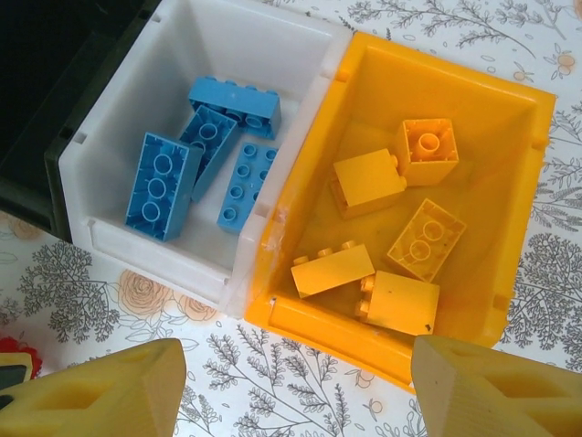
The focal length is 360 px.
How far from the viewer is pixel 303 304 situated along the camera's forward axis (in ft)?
0.659

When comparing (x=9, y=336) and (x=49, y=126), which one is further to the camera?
(x=49, y=126)

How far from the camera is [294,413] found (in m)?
0.225

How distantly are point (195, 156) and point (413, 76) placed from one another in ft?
0.462

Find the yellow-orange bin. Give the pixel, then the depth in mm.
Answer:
(511,109), 201 mm

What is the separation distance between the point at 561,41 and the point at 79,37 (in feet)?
1.343

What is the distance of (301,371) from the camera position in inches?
9.13

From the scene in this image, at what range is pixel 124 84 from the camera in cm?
20.6

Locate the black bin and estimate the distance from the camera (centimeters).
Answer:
(36,109), 29.0 centimeters

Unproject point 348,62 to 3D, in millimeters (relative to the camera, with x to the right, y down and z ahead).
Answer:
(33, -89, 203)

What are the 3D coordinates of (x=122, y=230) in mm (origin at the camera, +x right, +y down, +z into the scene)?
(-102, 7, 216)

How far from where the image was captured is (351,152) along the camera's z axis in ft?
0.888

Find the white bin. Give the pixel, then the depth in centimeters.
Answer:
(118,232), 21.5 centimeters

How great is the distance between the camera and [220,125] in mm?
262

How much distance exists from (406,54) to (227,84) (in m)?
0.123

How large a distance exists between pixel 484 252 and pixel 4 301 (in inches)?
12.44

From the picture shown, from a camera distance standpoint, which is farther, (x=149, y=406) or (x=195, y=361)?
(x=195, y=361)

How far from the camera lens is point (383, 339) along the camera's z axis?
0.194 m

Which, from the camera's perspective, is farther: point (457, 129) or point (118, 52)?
point (457, 129)

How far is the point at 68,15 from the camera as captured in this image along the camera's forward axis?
0.288 meters
